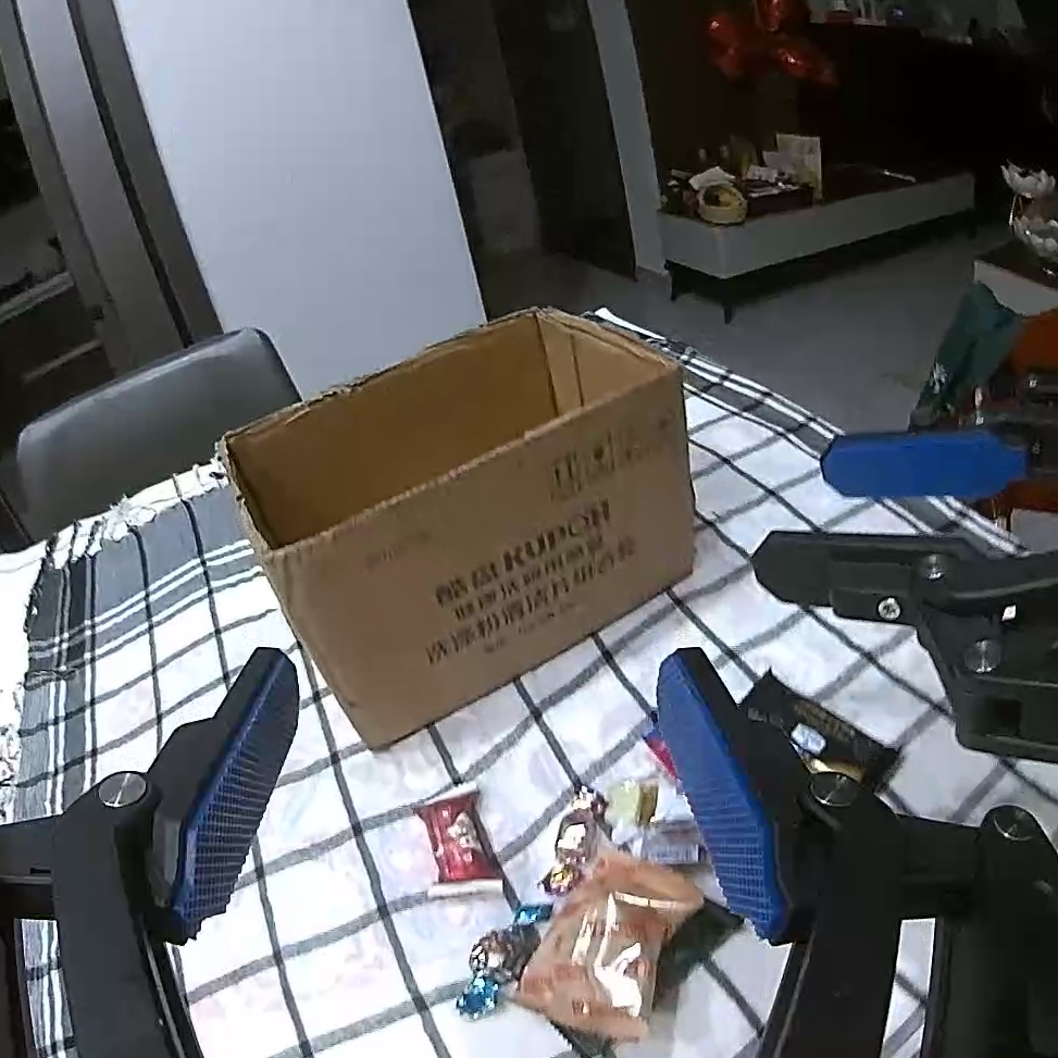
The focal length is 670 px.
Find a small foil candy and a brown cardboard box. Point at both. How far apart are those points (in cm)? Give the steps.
Small foil candy: at (470, 869), depth ≈ 28.0 cm
Brown cardboard box: at (445, 520), depth ≈ 30.6 cm
Gap across the image ≈ 16.6 cm
Depth gap = 30.6 - 28.0 = 2.6 cm
Distance = √(gap across the image² + depth gap²) = √(16.6² + 2.6²) = 16.8 cm
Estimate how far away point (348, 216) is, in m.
1.375
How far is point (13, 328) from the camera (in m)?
2.739
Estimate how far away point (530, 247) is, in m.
3.644
